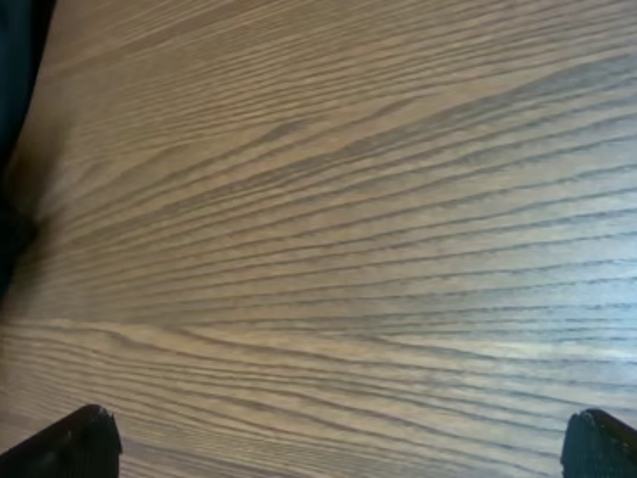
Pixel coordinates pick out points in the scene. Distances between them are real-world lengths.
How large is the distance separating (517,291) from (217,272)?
18.0cm

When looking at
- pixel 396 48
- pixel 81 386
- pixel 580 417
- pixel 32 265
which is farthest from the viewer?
pixel 32 265

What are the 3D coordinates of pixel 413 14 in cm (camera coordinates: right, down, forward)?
(5.0, -11.8, 29.4)

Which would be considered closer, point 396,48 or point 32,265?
point 396,48

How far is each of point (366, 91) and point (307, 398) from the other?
0.542 feet

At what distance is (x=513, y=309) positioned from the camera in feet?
0.80

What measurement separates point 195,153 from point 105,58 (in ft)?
0.48

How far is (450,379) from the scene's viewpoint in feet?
0.83

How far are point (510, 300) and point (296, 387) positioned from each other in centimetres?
12.2

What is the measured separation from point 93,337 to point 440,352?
26.1 centimetres

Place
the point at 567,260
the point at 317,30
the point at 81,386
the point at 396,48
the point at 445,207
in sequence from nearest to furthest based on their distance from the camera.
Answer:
the point at 567,260 < the point at 445,207 < the point at 396,48 < the point at 317,30 < the point at 81,386

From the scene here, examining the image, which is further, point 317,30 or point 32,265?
point 32,265

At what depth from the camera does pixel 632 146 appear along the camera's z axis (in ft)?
0.74

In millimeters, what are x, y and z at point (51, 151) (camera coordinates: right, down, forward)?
(-221, -73, 478)

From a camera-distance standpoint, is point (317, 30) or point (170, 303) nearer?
point (317, 30)

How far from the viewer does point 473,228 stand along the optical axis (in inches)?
10.18

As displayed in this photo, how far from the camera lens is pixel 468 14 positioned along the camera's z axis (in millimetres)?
276

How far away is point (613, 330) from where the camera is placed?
0.22m

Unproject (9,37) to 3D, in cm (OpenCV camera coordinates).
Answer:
(-28.0, -18.3, 51.9)

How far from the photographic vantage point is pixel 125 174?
415mm

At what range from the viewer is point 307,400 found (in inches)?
11.67

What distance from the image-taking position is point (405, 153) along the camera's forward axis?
28.5 centimetres

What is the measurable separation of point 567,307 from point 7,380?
42.8cm
